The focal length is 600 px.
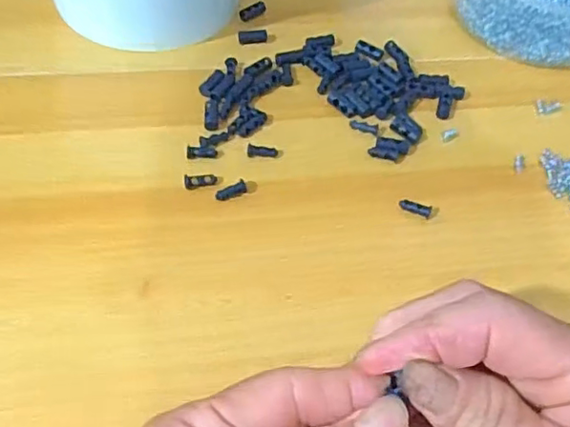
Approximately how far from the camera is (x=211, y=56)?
1.196 feet

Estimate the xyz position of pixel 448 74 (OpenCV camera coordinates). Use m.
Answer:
(0.102, -0.087, 0.378)

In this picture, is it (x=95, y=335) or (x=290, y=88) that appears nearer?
(x=95, y=335)

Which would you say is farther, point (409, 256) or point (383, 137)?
point (383, 137)

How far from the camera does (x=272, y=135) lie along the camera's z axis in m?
0.335

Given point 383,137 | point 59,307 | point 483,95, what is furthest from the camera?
point 483,95

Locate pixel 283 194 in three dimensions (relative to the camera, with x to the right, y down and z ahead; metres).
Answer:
(-0.001, -0.010, 0.313)

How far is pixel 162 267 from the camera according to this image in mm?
280

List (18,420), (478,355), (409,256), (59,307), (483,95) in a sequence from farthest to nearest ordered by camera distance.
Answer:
(483,95)
(409,256)
(59,307)
(18,420)
(478,355)

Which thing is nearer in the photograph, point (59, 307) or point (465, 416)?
point (465, 416)

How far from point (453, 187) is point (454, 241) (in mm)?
36

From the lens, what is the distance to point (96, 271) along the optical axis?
276mm

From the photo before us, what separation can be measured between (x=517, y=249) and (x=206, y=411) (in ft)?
0.631

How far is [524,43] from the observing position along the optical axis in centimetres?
39.5

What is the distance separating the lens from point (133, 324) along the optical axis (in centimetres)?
26.1

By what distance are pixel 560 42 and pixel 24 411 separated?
1.216 ft

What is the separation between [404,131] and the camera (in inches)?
13.57

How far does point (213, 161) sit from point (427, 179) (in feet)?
0.377

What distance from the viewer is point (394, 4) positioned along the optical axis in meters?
0.423

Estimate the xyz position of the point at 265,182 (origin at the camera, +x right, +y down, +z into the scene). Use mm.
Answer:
(-10, -16, 317)

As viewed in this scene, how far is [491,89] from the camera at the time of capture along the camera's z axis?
37.6cm

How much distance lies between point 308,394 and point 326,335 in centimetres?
7.8

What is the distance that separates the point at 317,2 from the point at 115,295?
0.254 meters
